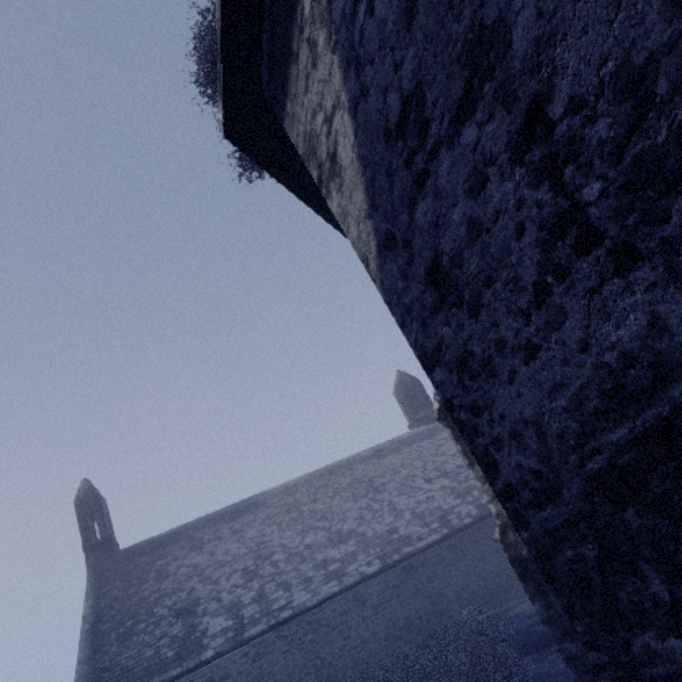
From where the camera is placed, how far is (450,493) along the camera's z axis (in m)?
25.2

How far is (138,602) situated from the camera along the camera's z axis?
73.6 ft

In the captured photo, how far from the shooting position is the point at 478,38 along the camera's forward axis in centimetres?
268

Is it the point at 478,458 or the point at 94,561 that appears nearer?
the point at 478,458

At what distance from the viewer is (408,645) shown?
20355 millimetres

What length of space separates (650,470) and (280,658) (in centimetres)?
2055

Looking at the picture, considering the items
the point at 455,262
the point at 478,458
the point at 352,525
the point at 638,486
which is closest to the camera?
the point at 638,486

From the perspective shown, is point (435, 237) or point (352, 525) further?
point (352, 525)

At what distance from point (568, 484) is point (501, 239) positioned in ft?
4.90

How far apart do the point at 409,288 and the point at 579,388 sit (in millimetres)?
1657

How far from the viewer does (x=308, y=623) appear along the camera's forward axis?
20176mm

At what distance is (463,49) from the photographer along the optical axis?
2802 mm

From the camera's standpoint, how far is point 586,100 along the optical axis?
7.31 feet

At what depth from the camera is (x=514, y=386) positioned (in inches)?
128

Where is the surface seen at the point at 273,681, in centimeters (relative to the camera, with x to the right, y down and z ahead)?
(-238, 1216, 1910)

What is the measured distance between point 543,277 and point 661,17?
4.06 ft

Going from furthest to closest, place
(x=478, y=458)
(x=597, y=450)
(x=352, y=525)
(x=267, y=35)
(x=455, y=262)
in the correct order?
(x=352, y=525), (x=267, y=35), (x=478, y=458), (x=455, y=262), (x=597, y=450)

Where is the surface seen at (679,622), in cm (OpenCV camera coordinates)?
(170, 141, 262)

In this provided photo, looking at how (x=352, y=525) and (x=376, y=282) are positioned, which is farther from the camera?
(x=352, y=525)

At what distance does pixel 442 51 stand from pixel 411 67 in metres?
0.34

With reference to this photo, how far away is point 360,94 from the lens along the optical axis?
3.91m

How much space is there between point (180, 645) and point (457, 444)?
687 inches

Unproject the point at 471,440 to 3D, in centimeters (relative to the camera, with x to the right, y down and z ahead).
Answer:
(98, 74, 391)
